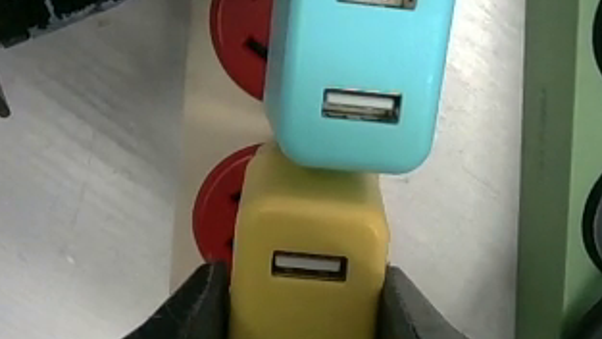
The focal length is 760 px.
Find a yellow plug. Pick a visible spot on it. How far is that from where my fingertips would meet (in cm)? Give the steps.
Where the fingertips would meet: at (300, 284), depth ≈ 14.9 cm
Yellow plug: at (312, 239), depth ≈ 12.3 cm
Ahead = object depth - fingertip depth = 12.3 - 14.9 = -2.6 cm
Right of the fingertips ≈ 0.2 cm
Down from the fingertips ≈ -1.0 cm
Total distance = sqrt(ahead^2 + right^2 + down^2) = sqrt((-2.6)^2 + 0.2^2 + (-1.0)^2) = 2.8 cm
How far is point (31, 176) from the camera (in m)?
0.19
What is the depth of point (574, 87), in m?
0.17
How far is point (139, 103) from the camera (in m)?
0.19
